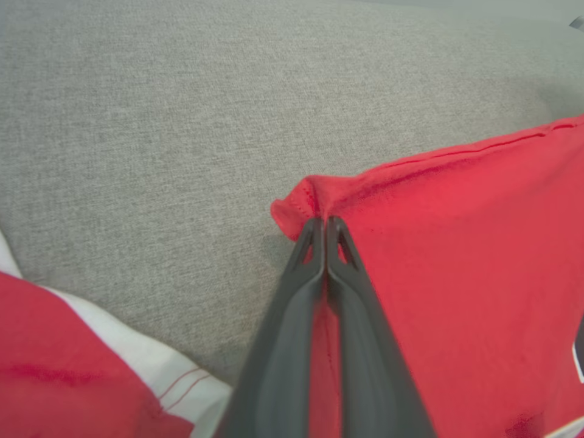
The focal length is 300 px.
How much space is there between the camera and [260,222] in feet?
0.457

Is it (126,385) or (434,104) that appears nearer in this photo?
(126,385)

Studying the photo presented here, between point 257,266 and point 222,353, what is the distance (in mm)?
36

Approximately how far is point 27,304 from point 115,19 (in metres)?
0.158

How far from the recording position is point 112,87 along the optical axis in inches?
5.94

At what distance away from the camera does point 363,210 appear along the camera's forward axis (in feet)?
0.482

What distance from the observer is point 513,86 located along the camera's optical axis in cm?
22.7

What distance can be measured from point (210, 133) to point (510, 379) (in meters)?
0.185

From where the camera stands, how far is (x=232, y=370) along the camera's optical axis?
0.115 m

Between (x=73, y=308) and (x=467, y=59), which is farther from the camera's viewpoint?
(x=467, y=59)

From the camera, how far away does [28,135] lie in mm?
133

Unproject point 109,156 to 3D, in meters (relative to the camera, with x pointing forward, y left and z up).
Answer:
(0.137, 0.081, 0.028)

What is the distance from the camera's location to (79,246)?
0.397ft

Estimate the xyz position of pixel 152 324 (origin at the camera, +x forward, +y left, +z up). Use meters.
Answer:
(0.116, 0.052, -0.039)

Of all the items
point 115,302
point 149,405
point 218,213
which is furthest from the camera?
point 218,213

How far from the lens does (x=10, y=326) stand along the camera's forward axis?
9.5 centimetres

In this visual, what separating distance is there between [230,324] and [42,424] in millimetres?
61

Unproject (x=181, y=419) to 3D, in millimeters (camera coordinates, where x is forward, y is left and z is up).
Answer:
(93, 33, -61)

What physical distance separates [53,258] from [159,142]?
2.52 inches

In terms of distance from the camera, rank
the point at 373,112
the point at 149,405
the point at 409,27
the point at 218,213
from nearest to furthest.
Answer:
1. the point at 149,405
2. the point at 218,213
3. the point at 373,112
4. the point at 409,27

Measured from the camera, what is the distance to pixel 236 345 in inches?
4.67

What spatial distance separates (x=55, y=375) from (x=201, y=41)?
0.173 meters

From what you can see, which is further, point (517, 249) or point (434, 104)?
point (434, 104)
